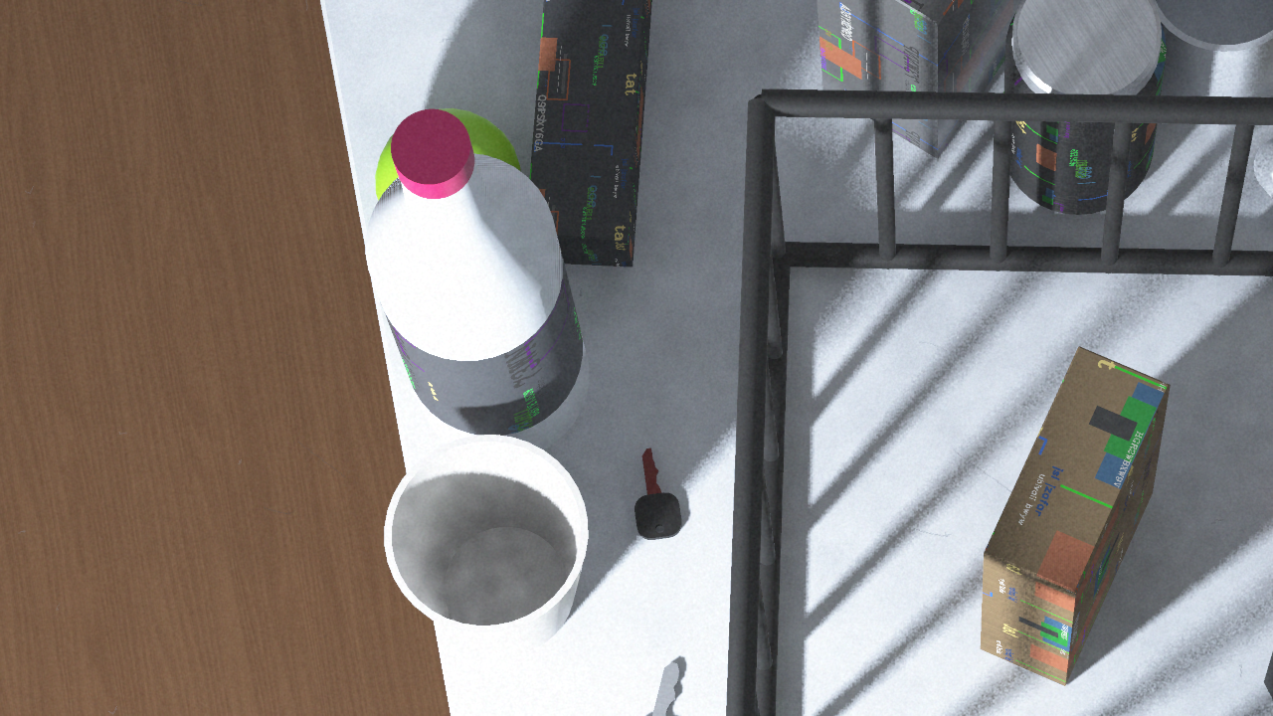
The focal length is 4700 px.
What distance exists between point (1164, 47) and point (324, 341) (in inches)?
35.70

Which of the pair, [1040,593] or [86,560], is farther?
[86,560]

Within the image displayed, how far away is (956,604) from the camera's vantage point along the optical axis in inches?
78.86

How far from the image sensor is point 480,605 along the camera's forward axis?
79.20 inches

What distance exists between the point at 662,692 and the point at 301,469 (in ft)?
2.49

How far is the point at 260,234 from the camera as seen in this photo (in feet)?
9.08

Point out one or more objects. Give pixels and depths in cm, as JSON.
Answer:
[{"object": "jar", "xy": [1081, 66], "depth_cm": 191.9}, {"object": "bottle", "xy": [475, 289], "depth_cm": 183.7}]

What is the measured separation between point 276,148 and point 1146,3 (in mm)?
955

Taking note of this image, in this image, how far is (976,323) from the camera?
2039 mm

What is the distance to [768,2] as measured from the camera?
208.8 cm

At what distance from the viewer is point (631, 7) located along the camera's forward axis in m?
2.05

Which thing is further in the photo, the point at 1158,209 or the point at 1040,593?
the point at 1158,209

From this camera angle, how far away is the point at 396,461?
2721mm

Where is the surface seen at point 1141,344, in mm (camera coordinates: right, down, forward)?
(218, -6, 2031)

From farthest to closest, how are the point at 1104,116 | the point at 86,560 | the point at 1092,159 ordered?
1. the point at 86,560
2. the point at 1092,159
3. the point at 1104,116

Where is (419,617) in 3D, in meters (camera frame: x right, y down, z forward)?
(-0.124, 0.148, 2.693)

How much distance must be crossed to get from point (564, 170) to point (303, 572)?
2.374 feet

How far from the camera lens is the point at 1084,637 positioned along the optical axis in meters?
1.98
